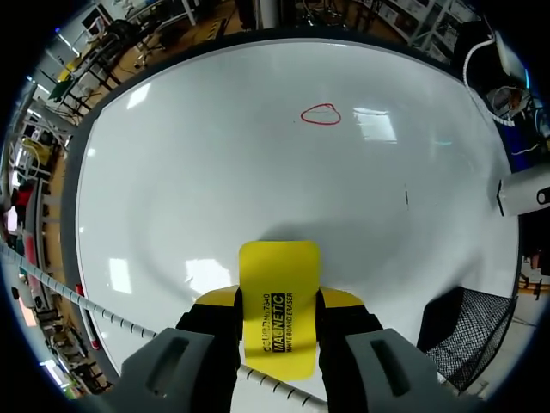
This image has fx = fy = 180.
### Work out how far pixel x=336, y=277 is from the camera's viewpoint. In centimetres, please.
13.2 centimetres

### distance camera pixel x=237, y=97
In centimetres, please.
15.5 centimetres

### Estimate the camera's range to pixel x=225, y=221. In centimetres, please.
14.0 centimetres

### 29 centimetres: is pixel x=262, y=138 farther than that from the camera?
Nope

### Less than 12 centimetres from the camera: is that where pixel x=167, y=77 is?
Nope

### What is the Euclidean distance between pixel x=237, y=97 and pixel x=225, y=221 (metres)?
0.124 metres

